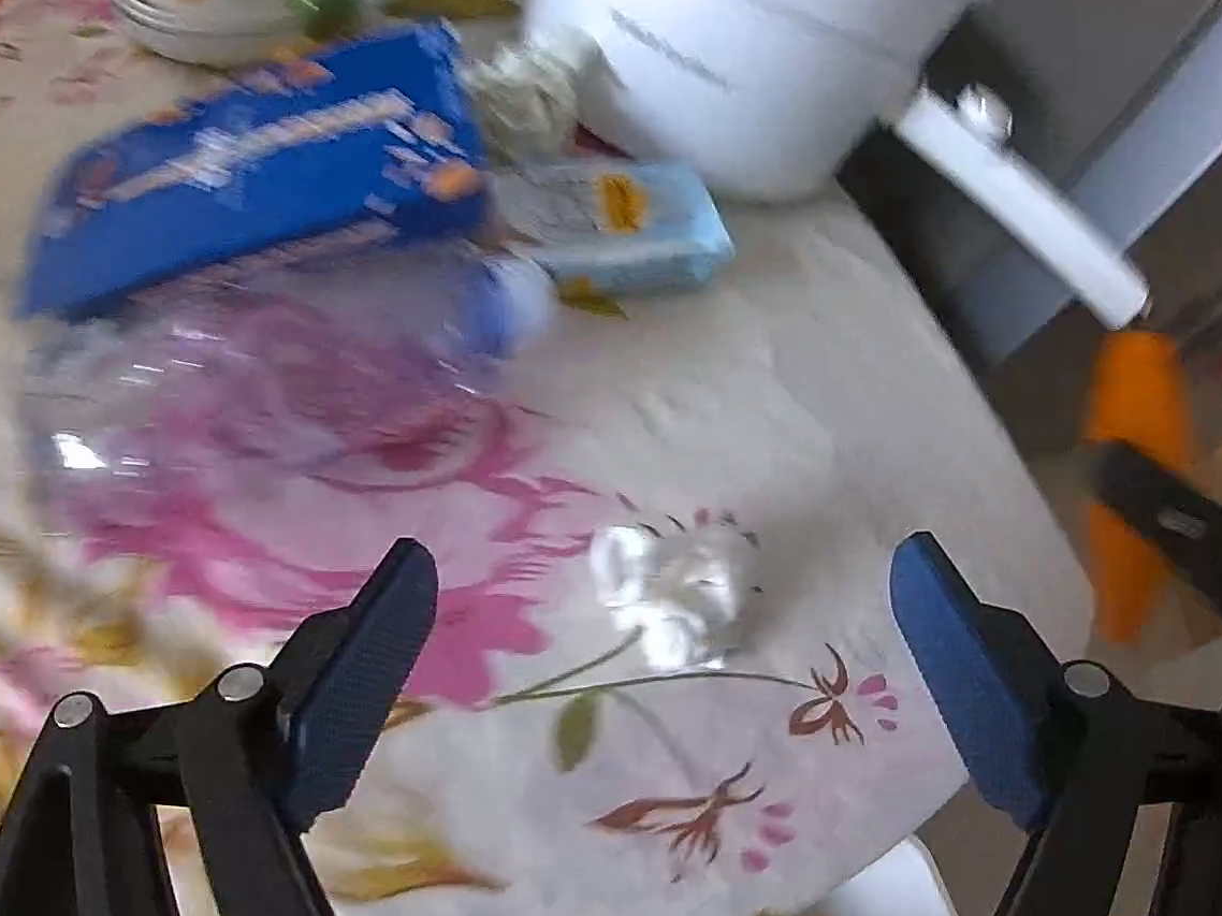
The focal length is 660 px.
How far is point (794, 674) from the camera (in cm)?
21.8
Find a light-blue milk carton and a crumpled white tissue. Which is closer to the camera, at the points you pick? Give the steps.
Light-blue milk carton: at (620, 222), depth ≈ 27.9 cm
Crumpled white tissue: at (679, 582), depth ≈ 18.8 cm
Comparison: 18.8 < 27.9
Closer to the camera: crumpled white tissue
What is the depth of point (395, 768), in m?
0.150
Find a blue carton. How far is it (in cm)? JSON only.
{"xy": [260, 179], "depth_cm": 18.4}
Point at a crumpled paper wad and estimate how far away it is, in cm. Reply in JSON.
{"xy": [528, 88], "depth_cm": 27.4}
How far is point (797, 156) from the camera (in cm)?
34.2
